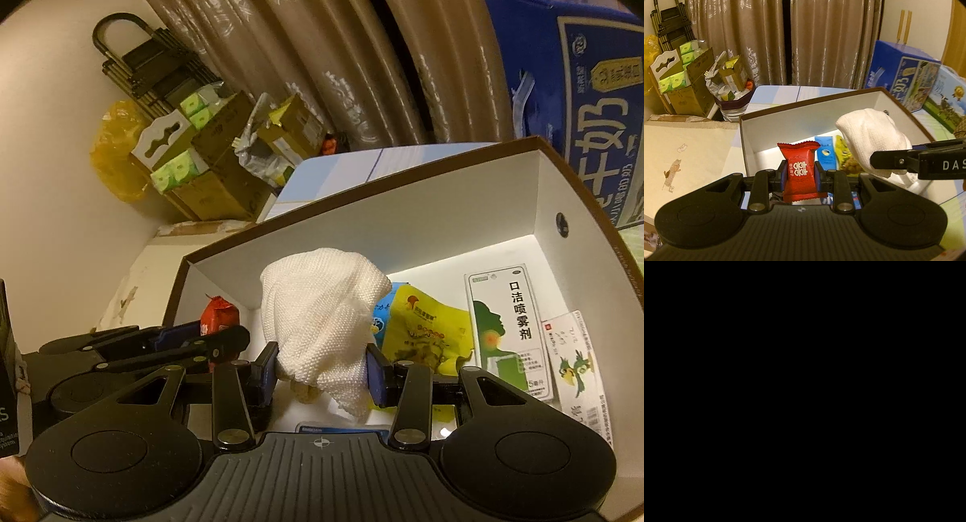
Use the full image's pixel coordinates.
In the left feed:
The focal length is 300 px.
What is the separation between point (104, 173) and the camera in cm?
108.1

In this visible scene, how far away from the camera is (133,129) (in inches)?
40.71

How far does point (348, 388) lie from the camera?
0.122m

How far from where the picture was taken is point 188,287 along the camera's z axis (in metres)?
0.280

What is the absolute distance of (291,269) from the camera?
0.155m

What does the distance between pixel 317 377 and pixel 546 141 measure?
22.0 centimetres

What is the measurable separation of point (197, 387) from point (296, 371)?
43 millimetres

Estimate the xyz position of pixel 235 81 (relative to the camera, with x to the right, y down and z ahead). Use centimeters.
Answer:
(-48.8, -111.6, 139.4)

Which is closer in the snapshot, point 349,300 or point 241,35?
point 349,300

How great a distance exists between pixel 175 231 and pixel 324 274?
139.5 cm

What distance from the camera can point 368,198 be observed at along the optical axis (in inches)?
8.79

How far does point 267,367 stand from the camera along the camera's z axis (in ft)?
0.355

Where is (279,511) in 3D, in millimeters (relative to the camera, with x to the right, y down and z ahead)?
(-7, 38, 37)

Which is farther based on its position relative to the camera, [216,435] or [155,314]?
[155,314]

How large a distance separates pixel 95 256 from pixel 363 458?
1.654 meters

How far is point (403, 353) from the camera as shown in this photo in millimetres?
234

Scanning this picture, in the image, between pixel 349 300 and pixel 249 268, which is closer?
pixel 349 300
